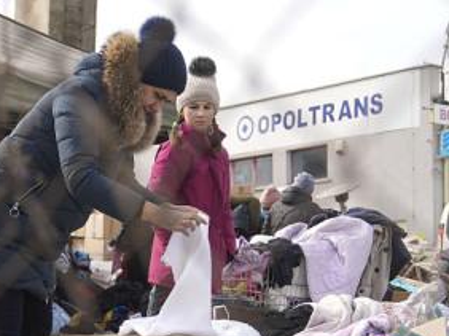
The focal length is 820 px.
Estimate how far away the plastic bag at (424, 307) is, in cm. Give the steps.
Edge pixels: (403, 308), (444, 297)
Real size: about 19.1 cm
Size in the image = sqrt((444 - 403)^2 + (308 - 297)^2) = 42 px
Depth = focal length * real size / size in the image = 820 * 19.1 / 42 = 372.9 cm
